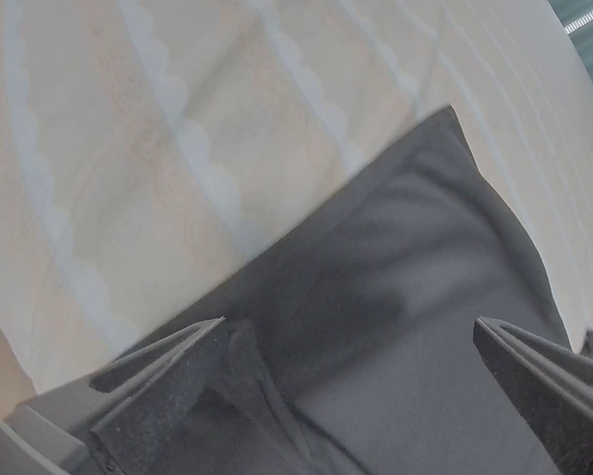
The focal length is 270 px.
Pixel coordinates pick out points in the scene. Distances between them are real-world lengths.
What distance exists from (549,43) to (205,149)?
0.782 meters

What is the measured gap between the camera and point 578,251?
25.5cm

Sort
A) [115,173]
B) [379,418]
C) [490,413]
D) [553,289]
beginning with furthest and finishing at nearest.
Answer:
[553,289] > [490,413] > [379,418] > [115,173]

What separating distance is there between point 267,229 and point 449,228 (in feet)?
0.407

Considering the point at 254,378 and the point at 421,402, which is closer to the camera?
the point at 254,378

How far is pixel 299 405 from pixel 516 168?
0.287m

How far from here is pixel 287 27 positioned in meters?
0.146

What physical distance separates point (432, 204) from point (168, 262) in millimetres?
158

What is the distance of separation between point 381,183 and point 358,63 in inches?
3.55

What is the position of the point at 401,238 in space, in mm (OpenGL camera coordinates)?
(64, -1, -155)

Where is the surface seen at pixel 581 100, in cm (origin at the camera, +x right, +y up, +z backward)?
(69.6, 31.9, -36.8)

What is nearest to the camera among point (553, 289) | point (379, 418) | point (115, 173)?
point (115, 173)

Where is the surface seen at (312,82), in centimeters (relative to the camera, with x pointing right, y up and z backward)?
(0.7, 9.5, -14.9)

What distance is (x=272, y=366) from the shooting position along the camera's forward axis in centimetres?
13.0

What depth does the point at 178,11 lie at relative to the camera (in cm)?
12.5

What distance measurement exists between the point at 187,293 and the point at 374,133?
0.142 metres

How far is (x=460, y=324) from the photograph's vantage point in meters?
0.169

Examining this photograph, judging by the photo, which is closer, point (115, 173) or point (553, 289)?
point (115, 173)

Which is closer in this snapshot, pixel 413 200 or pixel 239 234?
pixel 239 234

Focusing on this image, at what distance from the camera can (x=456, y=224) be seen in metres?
0.168

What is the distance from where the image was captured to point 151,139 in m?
0.122

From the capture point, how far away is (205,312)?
0.125 meters

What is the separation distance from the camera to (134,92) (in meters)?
0.119
